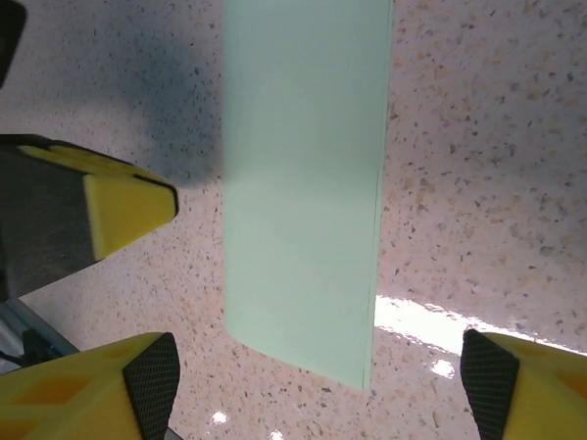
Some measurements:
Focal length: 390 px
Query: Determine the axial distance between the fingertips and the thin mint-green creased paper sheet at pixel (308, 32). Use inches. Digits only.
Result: 4.6
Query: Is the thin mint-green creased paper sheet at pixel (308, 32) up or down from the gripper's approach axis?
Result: up
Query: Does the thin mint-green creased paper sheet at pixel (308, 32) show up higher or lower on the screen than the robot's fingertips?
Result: higher
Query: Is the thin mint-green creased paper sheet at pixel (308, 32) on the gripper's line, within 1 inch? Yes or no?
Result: no
